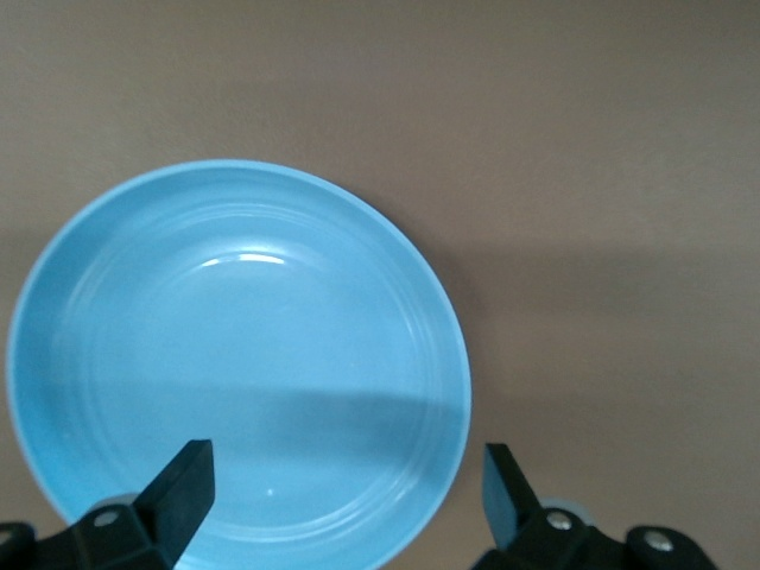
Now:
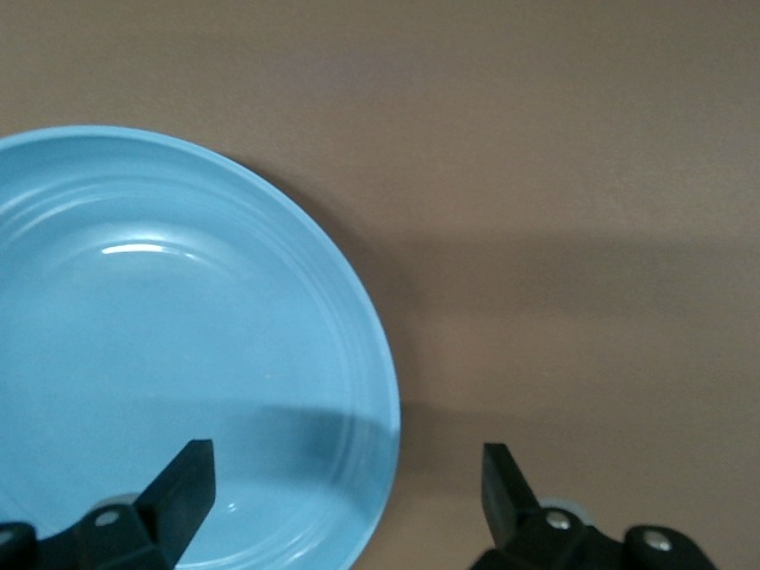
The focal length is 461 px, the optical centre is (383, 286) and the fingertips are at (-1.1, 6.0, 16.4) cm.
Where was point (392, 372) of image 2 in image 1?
[466, 361]
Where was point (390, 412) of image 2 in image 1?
[462, 395]
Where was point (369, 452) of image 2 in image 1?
[439, 430]
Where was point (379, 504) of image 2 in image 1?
[449, 472]
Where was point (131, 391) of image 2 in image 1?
[234, 379]
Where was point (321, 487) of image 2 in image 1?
[395, 460]
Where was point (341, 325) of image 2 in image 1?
[417, 322]
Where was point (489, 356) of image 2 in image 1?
[540, 348]
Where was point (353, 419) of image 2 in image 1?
[425, 402]
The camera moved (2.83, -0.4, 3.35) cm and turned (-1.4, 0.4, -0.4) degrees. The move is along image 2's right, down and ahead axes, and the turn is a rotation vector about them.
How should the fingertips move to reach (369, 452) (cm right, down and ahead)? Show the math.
In image 1: (439, 430)
Lens distortion: small
Corrected for the turn = (439, 430) rotated by (1.4, -0.4, 0.4) degrees = (434, 418)
Parallax in x = 434 − 369 = 65 px
Pixels from centre = 434 − 383 = 51 px
Depth = (focal length × move right − pixels from centre × move ahead) / parallax = (461 × 2.83 − 51 × 3.35) / 65 = (1304.63 − 170.85) / 65 = 1133.78 / 65 = 17.4 cm
Right of the camera = (x − centre x) × depth / focal length = (369 − 383) × 17.4 / 461 = -0.5 cm
Down from the camera = (y − centre y) × depth / focal length = (452 − 286) × 17.4 / 461 = 6.3 cm
From the fingertips = (right, down, depth) − fingertips = (-0.5, 6.3, 17.4) − (-1.1, 6.0, 16.4) = (0.6, 0.3, 1.0) cm
If I closed now, would that point be between the fingertips? maybe
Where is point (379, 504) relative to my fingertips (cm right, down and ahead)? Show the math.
In image 1: (449, 472)
Lens distortion: small
Corrected for the turn = (449, 472) rotated by (1.4, -0.4, 0.4) degrees = (444, 459)
Parallax in x = 444 − 379 = 65 px
Pixels from centre = 444 − 383 = 61 px
Depth = (focal length × move right − pixels from centre × move ahead) / parallax = (461 × 2.83 − 61 × 3.35) / 65 = (1304.63 − 204.35) / 65 = 1100.28 / 65 = 16.9 cm
Right of the camera = (x − centre x) × depth / focal length = (379 − 383) × 16.9 / 461 = -0.1 cm
Down from the camera = (y − centre y) × depth / focal length = (504 − 286) × 16.9 / 461 = 8.0 cm
From the fingertips = (right, down, depth) − fingertips = (-0.1, 8.0, 16.9) − (-1.1, 6.0, 16.4) = (1.0, 2.0, 0.5) cm
If I closed now, would that point be between the fingertips? no
